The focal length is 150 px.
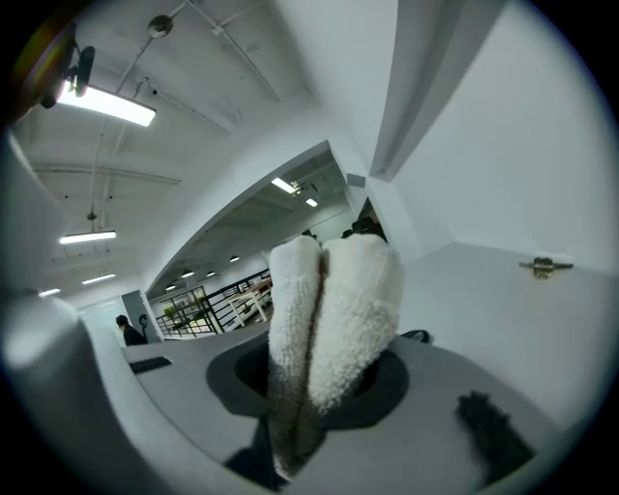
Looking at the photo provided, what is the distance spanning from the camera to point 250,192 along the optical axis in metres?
1.936

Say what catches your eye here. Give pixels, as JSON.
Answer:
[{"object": "folded terry cloth", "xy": [334, 309]}]

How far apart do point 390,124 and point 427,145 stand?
0.225 m

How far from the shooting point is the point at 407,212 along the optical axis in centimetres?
116.4

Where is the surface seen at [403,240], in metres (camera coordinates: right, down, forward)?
(0.885, -0.078, 1.261)

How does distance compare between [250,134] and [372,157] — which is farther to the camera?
[250,134]

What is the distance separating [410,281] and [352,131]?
1.262 meters

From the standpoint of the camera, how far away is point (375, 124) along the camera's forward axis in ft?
1.995

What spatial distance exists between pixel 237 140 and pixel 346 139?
1.663 meters

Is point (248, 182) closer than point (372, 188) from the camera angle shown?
No

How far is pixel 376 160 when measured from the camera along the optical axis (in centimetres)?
99.8

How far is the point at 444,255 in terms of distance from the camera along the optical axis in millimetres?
561

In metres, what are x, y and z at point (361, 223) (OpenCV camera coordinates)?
(0.733, -0.364, 2.071)

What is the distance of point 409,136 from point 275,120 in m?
1.842

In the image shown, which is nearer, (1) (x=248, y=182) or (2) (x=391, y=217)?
(2) (x=391, y=217)

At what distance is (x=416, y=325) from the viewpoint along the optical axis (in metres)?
0.301

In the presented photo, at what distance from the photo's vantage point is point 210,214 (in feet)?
6.795

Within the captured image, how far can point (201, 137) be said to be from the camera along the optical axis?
1749 millimetres
